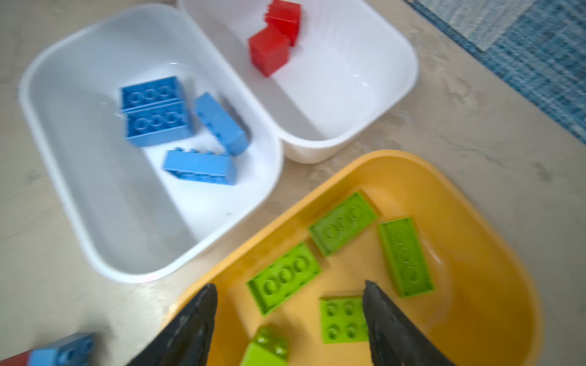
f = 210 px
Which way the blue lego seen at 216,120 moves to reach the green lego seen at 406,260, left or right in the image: right.
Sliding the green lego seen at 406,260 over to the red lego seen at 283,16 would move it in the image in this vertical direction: up.
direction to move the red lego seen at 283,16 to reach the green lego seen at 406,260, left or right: right
